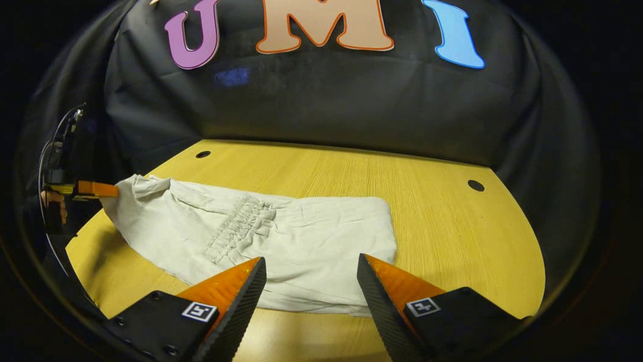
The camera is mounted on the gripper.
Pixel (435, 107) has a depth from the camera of 0.450 m.
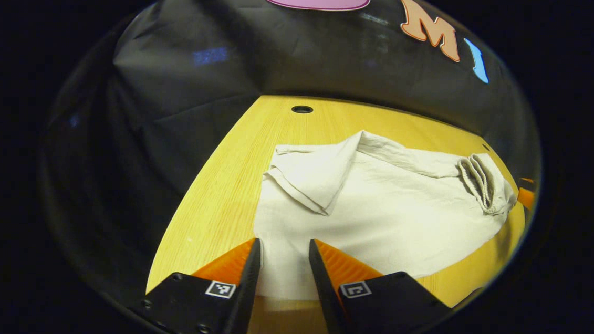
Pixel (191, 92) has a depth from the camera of 0.364 m.
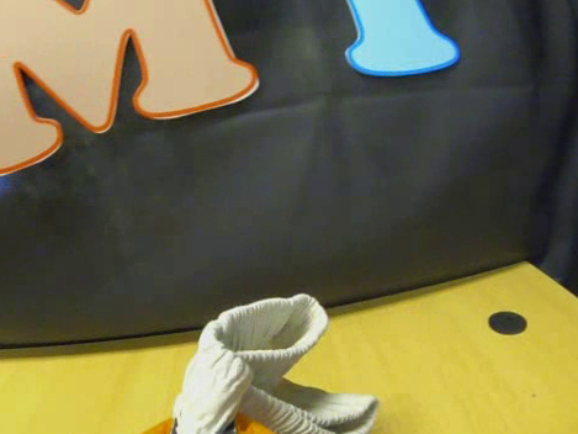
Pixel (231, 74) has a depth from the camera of 0.507 m.
